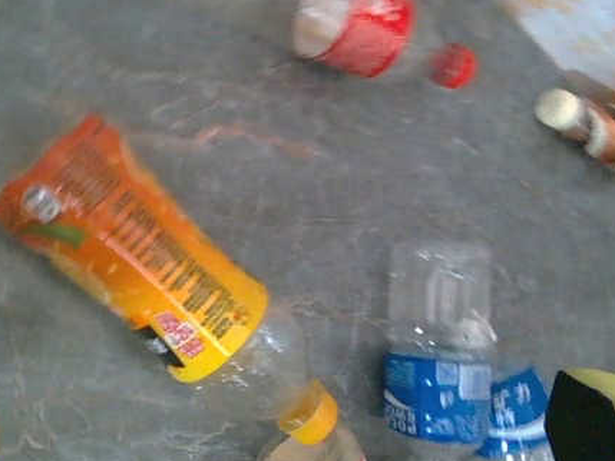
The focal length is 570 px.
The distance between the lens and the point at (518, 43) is 52 centimeters.
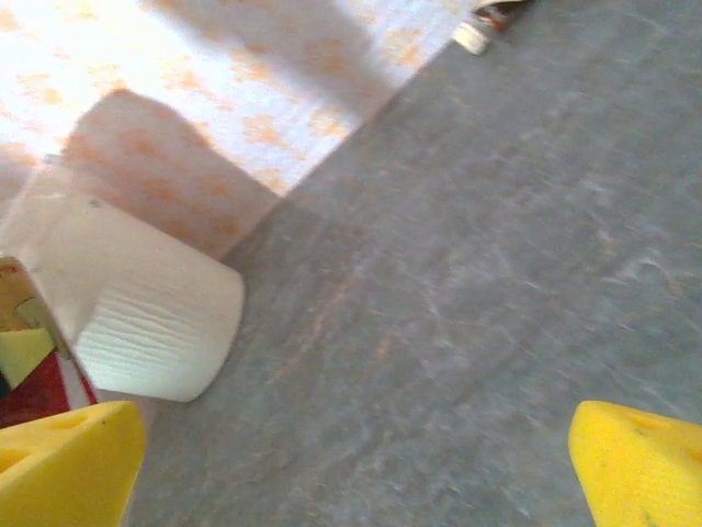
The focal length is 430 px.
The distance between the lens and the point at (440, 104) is 47 centimeters.
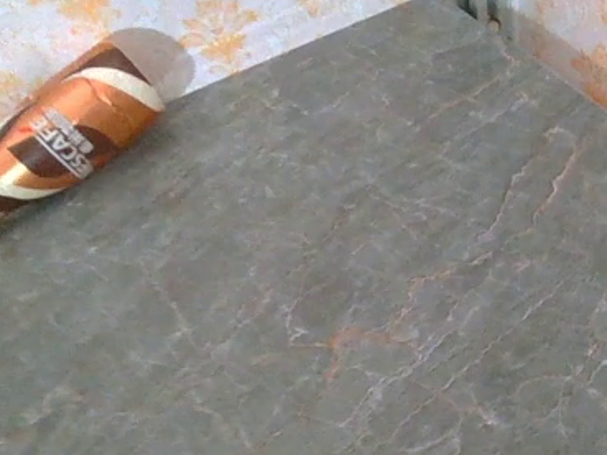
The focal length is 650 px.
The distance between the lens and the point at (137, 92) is 42 centimeters.
